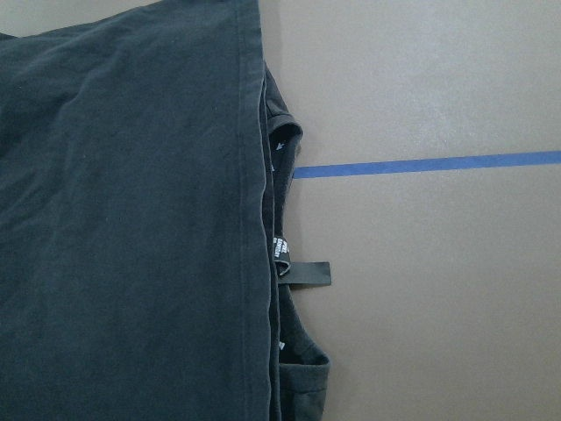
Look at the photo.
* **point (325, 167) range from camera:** 318 mm
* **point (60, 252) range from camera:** 325 mm
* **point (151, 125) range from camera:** 355 mm
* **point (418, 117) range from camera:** 320 mm
